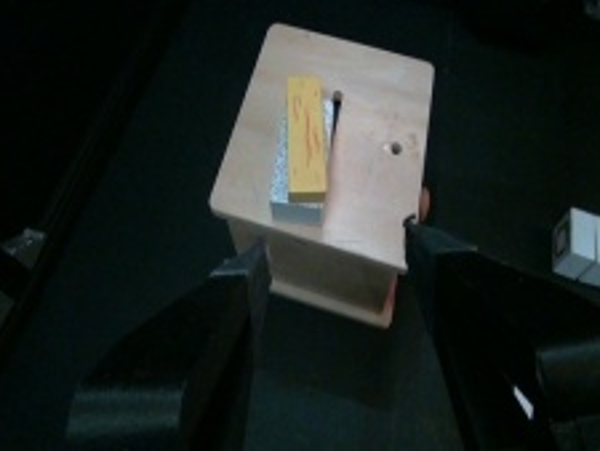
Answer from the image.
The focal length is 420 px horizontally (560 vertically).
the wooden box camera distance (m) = 0.314
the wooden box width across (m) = 0.146
